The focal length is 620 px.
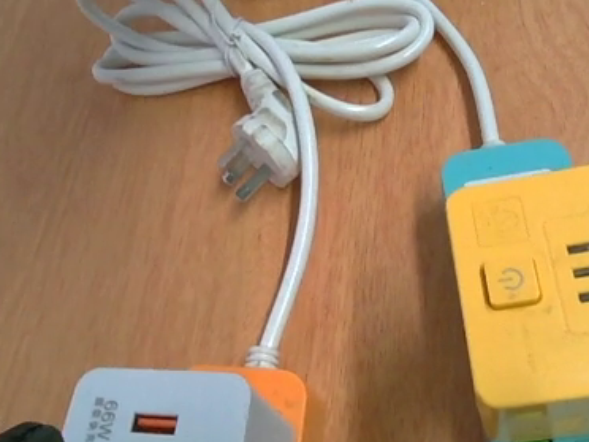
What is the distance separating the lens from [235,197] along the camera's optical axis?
0.29 metres

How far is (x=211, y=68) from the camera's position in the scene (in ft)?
1.01

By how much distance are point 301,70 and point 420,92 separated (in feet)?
0.19

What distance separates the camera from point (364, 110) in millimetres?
280

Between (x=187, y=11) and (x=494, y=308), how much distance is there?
0.749 feet

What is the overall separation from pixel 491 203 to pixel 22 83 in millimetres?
297

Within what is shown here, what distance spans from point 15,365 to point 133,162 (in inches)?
4.22

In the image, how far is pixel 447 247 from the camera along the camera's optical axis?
0.25 metres

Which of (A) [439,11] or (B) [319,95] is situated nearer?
(B) [319,95]

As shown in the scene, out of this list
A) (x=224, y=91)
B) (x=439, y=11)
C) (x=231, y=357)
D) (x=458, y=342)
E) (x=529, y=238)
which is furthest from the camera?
(x=224, y=91)

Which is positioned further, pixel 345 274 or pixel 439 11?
pixel 439 11

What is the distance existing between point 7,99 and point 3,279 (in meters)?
0.11

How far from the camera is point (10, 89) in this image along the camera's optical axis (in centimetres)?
36.3

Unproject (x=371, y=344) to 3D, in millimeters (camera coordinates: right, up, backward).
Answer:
(30, -48, -240)

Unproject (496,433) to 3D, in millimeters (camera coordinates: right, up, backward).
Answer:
(56, -58, -164)

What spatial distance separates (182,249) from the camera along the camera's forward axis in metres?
0.28

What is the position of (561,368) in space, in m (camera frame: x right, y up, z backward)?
(0.061, -0.034, -0.136)

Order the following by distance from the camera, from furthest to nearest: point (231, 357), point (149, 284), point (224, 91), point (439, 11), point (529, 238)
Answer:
point (224, 91)
point (439, 11)
point (149, 284)
point (231, 357)
point (529, 238)

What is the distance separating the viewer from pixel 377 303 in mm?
248

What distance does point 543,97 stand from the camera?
274 mm

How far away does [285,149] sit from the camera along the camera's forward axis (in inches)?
10.34

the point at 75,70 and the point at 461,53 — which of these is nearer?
the point at 461,53

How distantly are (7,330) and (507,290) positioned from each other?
0.754ft
